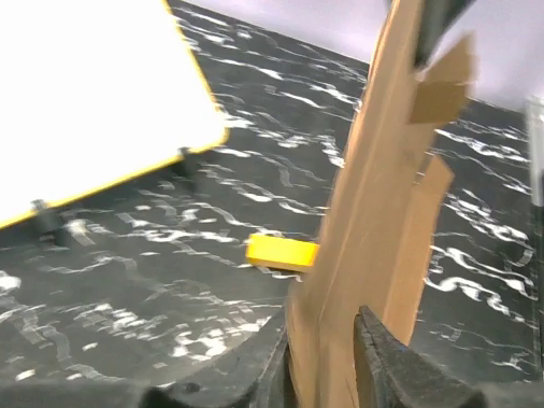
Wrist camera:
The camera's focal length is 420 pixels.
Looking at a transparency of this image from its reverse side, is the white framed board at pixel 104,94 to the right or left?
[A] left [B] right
B
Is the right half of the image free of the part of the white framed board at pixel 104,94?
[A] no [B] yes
B
